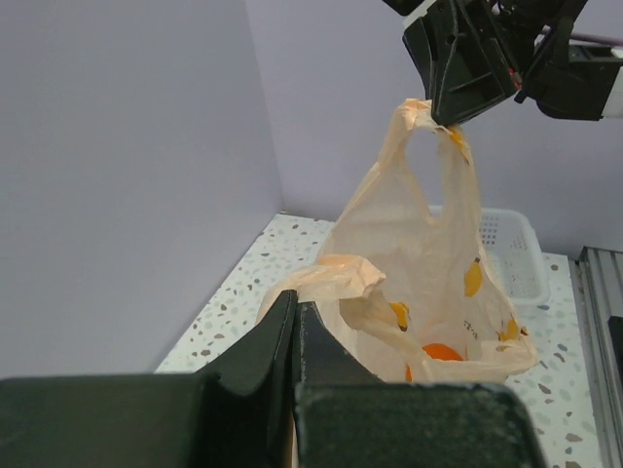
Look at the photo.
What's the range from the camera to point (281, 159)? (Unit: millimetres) 1001 mm
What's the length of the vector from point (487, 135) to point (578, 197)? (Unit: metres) 0.226 m
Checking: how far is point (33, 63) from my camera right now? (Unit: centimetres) 44.0 cm
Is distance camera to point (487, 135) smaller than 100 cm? Yes
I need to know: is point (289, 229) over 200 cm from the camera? No
